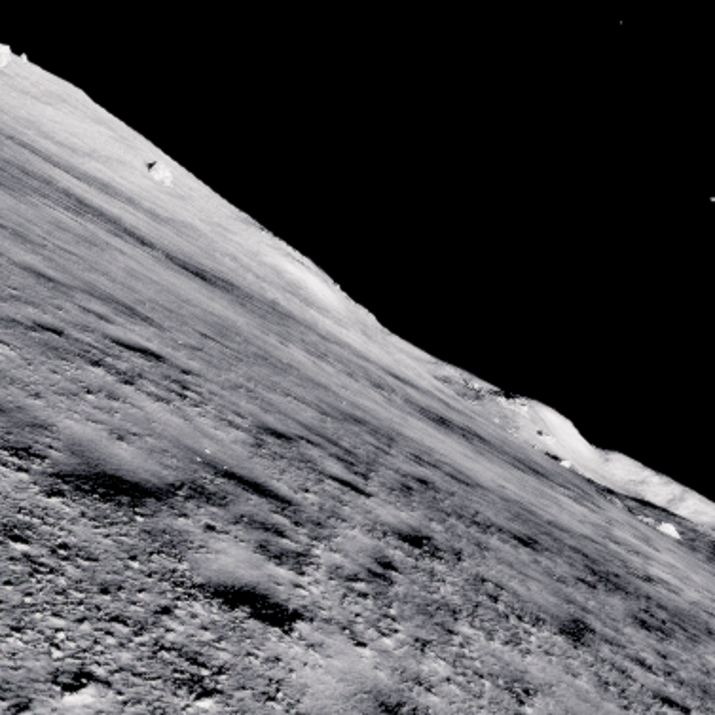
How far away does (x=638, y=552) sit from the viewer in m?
24.9

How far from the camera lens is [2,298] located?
19.6 ft

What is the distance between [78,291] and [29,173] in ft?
74.1

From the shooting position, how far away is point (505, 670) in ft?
15.7

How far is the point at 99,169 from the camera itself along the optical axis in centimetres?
6407

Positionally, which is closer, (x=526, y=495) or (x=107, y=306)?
(x=107, y=306)

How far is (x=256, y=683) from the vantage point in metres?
2.67

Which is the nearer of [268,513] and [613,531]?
[268,513]

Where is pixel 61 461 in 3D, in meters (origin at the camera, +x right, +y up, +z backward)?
(-1.84, -0.65, -3.48)

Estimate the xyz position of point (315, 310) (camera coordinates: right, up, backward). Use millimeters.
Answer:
(-5382, 5278, -72202)

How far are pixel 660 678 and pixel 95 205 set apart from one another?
3379 centimetres

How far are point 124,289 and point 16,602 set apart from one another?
33.0 feet

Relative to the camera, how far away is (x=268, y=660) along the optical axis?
9.50ft

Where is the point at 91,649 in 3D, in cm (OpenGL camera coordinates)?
(-106, -117, -220)

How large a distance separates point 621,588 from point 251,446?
32.2 feet

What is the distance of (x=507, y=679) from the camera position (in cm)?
463

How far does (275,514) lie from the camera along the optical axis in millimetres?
4912

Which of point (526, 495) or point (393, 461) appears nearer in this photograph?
point (393, 461)

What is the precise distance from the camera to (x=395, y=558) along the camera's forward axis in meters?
5.78

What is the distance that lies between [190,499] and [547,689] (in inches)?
129

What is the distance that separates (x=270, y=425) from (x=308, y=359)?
497 inches

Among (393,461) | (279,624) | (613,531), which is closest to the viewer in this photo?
(279,624)

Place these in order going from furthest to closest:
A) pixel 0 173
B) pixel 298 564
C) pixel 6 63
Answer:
pixel 6 63 > pixel 0 173 > pixel 298 564
